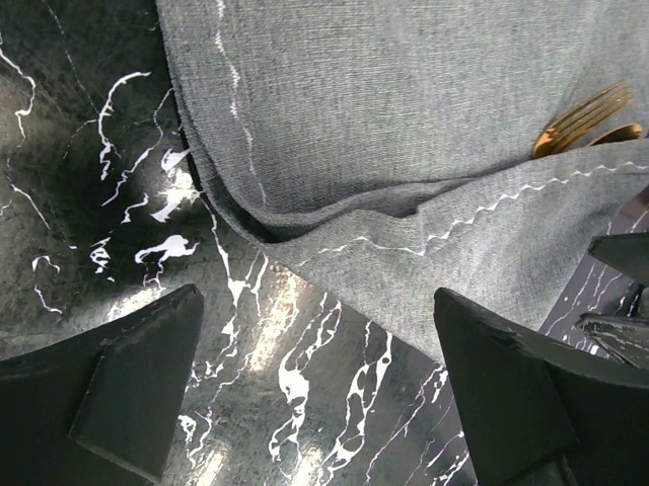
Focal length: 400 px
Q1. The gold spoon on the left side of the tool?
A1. no

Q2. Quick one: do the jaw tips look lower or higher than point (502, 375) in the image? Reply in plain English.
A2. In the image, the jaw tips appear higher than point (502, 375).

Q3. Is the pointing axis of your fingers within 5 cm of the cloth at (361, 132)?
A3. yes

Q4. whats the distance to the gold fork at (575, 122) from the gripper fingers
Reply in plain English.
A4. Measured at the fingertips, my distance to the gold fork at (575, 122) is 21.9 cm.

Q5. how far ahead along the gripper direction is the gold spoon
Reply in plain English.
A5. Along the tool axis, the gold spoon sits beyond the tool tip by 15.0 cm.

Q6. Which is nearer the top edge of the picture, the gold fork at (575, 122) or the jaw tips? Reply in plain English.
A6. The gold fork at (575, 122) is closer to the top edge than the jaw tips.

